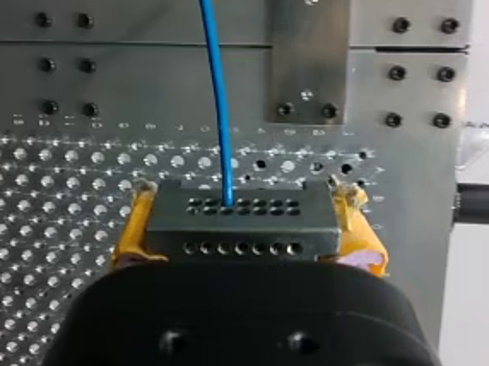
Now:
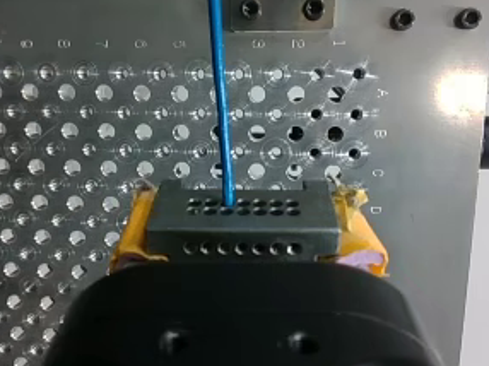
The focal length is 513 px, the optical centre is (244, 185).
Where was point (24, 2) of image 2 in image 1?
[124, 96]
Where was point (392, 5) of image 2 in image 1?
[387, 110]
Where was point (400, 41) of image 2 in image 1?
[393, 134]
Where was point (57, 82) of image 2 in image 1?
[143, 153]
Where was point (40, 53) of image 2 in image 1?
[132, 132]
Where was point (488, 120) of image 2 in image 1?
[461, 187]
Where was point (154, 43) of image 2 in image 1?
[215, 129]
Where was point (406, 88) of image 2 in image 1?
[397, 166]
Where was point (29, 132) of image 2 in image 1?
[121, 187]
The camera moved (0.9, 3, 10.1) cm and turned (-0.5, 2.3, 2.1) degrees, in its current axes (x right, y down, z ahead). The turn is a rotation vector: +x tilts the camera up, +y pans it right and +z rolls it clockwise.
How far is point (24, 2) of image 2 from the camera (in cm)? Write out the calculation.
Same point in image 1: (124, 96)
Lens distortion: small
Corrected for the turn = (124, 96) rotated by (0.5, -2.3, -2.1) degrees = (99, 95)
Shift in y = 95 − 2 = 93 px
Pixels from centre = 95 − 185 = -90 px
Depth = (focal length × move down − pixels from centre × move ahead) ÷ shift = (513 × 3 − (-90) × 10.1) ÷ 93 = (1539 − (-909)) ÷ 93 = 2448 ÷ 93 = 26.3 cm
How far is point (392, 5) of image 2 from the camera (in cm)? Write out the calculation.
Same point in image 1: (387, 110)
Lens distortion: small
Corrected for the turn = (387, 110) rotated by (0.5, -2.3, -2.1) degrees = (362, 101)
Shift in y = 101 − 5 = 96 px
Pixels from centre = 101 − 185 = -84 px
Depth = (focal length × move down − pixels from centre × move ahead) ÷ shift = (513 × 3 − (-84) × 10.1) ÷ 96 = (1539 − (-848.4)) ÷ 96 = 2387.4 ÷ 96 = 24.9 cm
